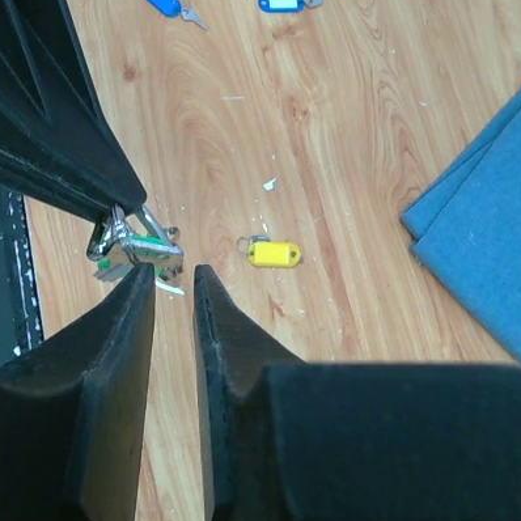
Toward the blue-tagged key near [168, 4], the yellow tag near [265, 253] must move in the image in this vertical direction: up.
To place the blue-tagged key near [168, 4] at the yellow tag near [265, 253], the robot would have to move it horizontally to the right in the image.
